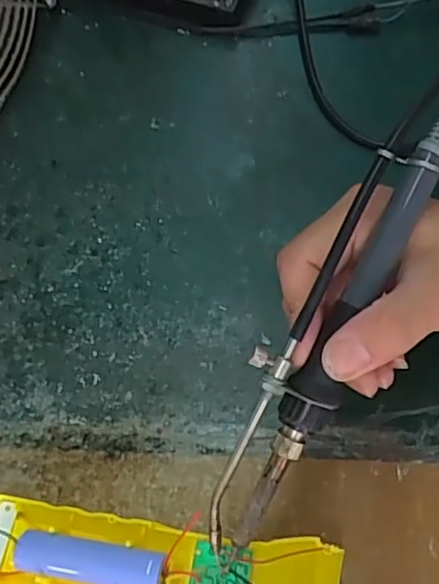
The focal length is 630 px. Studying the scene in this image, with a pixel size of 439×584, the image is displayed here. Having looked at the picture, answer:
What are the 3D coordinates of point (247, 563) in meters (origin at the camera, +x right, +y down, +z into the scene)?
(0.012, 0.116, 0.262)

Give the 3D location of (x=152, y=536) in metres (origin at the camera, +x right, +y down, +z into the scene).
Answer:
(-0.029, 0.108, 0.274)

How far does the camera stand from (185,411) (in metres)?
0.319

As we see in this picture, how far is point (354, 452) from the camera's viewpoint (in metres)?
0.306

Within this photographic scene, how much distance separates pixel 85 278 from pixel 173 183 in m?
0.074

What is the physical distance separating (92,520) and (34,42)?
0.273 meters

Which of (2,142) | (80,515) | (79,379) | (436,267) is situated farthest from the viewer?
(2,142)

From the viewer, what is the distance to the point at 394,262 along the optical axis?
24.0cm

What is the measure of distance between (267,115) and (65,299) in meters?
0.157

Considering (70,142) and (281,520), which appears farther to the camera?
(70,142)

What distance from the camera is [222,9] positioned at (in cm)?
37.6

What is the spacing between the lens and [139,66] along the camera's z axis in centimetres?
38.4

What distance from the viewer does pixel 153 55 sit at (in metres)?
0.386

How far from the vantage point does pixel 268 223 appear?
352mm

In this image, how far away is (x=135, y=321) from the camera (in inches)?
13.29

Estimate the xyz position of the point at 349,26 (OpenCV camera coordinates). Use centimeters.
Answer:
(7.9, -16.1, 38.4)

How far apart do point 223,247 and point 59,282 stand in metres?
0.091

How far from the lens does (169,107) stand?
373mm

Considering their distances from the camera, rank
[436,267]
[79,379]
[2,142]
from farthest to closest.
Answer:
[2,142], [79,379], [436,267]

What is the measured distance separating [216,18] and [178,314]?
0.180 metres

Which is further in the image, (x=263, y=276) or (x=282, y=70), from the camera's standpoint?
(x=282, y=70)

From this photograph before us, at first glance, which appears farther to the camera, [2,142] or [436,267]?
[2,142]

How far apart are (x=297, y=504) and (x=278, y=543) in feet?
0.110
